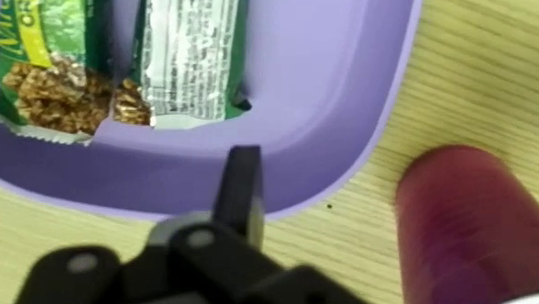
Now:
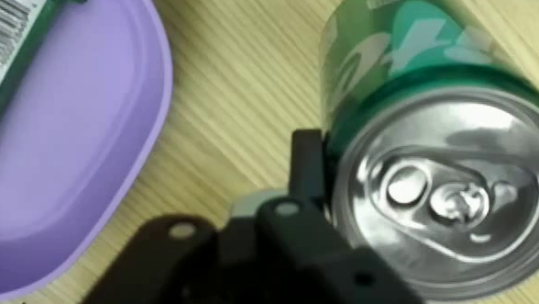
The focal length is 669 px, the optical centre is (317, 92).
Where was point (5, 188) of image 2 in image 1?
[277, 89]
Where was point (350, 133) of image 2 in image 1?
moved
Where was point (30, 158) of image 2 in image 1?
[287, 48]
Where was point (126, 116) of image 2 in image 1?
out of view
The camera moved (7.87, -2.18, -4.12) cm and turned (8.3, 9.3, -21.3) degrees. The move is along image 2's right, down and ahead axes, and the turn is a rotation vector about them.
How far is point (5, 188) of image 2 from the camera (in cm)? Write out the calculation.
In image 1: (277, 89)
Lens distortion: small
Corrected for the turn = (277, 89) rotated by (-8.3, -9.3, 21.3) degrees = (153, 150)
Disparity in x = 153 - 5 = 148 px
Pixels from centre = 153 - 317 = -164 px
Depth = (focal length * move right - pixels from centre * move ahead) / disparity = (669 * 7.87 - (-164) * (-4.12)) / 148 = (5265.03 - 675.68) / 148 = 4589.35 / 148 = 31.0 cm
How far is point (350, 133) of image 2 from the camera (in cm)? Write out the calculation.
In image 1: it moved, so can't triangulate
Estimated depth: about 14.8 cm
